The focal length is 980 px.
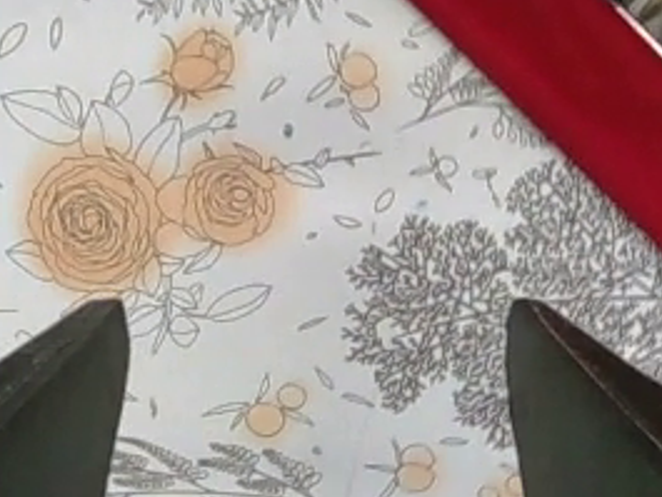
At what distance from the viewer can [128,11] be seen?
276 millimetres

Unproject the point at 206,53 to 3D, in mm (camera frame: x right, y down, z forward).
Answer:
(-36, -55, 276)

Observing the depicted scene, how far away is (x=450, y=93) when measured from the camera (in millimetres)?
273

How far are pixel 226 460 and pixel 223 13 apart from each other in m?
0.133

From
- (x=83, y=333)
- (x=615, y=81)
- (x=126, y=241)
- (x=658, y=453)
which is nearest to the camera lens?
(x=658, y=453)

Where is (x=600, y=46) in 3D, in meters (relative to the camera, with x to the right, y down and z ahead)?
(0.073, -0.055, 0.265)

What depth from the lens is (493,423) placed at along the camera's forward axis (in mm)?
292

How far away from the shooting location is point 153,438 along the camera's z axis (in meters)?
0.301

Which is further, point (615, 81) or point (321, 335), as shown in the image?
point (321, 335)

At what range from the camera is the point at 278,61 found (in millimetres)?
275

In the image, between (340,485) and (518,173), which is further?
(340,485)

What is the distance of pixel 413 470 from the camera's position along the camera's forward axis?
11.68 inches

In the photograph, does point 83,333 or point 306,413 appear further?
point 306,413

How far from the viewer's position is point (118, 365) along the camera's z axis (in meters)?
0.148

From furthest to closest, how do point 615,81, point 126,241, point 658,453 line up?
point 126,241
point 615,81
point 658,453

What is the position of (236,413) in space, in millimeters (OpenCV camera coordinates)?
(-29, 49, 297)

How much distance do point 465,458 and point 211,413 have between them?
7.7cm

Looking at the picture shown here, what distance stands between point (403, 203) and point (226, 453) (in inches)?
3.67

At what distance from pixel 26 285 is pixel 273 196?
3.15 inches

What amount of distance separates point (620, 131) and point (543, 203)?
0.029 meters

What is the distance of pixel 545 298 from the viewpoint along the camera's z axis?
0.283m

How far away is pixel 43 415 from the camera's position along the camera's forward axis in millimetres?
108
